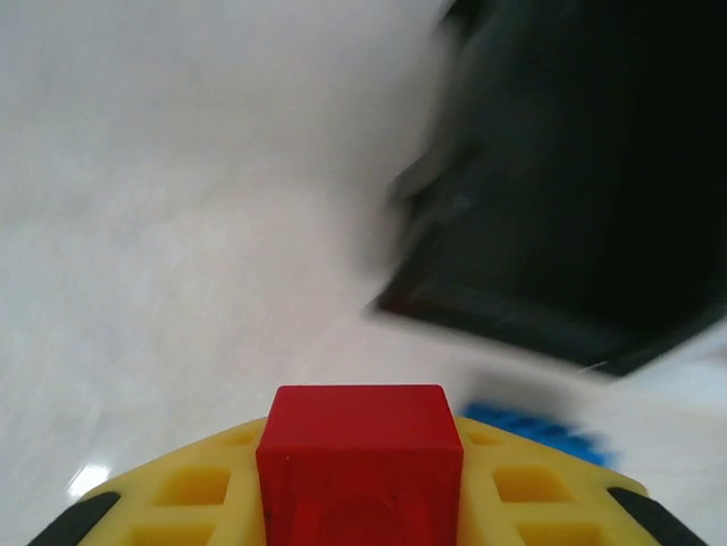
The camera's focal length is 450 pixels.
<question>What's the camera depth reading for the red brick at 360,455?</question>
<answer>6.6 cm</answer>
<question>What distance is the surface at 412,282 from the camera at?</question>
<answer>17.0 cm</answer>
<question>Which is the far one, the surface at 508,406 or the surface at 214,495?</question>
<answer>the surface at 508,406</answer>
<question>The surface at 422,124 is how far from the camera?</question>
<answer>21.5 cm</answer>
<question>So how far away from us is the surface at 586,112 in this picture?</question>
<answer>22.9 cm</answer>
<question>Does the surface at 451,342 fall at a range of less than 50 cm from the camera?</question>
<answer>yes</answer>
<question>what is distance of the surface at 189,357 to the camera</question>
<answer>19.7 cm</answer>
